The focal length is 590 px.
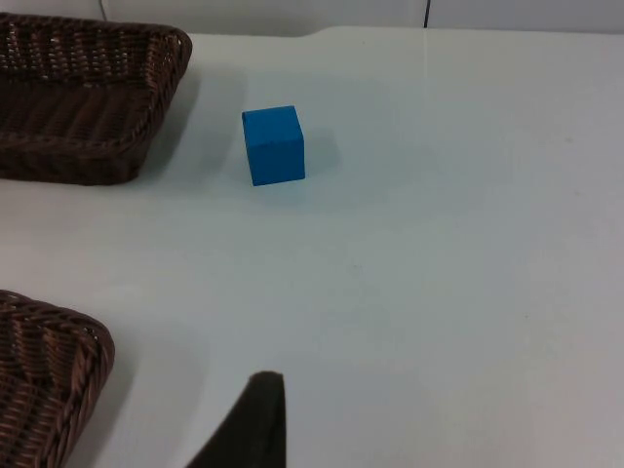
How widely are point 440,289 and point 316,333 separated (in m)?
0.106

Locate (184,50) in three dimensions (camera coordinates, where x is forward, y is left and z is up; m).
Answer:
(0.579, 0.122, 0.194)

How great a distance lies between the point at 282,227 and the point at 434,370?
0.585 ft

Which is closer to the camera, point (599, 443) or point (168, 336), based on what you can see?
point (599, 443)

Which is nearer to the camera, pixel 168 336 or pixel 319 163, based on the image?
pixel 168 336

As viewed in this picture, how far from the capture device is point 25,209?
53.3 centimetres

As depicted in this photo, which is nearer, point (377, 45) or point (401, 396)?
point (401, 396)

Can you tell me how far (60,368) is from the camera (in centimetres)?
39.7

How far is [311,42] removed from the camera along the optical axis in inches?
27.66

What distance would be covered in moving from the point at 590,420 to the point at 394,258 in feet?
0.599

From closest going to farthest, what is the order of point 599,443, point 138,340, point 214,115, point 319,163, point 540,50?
point 599,443 → point 138,340 → point 319,163 → point 214,115 → point 540,50

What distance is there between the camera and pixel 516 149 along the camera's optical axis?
1.893 ft

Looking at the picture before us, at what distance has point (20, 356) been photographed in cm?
40.5

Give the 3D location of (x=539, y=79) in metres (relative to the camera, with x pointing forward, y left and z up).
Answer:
(0.649, -0.247, 0.186)

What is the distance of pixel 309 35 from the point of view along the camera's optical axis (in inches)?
28.01

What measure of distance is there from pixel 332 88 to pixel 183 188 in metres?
0.208

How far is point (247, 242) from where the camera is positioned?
50.4 centimetres

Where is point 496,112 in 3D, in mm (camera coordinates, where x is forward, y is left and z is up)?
(614, -190, 142)

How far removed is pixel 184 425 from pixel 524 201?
0.344 m

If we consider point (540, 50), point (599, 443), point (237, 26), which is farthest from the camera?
point (237, 26)

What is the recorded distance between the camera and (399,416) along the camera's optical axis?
1.320 feet

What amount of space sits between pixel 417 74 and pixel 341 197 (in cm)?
21.0

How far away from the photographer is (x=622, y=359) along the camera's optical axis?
1.407 feet
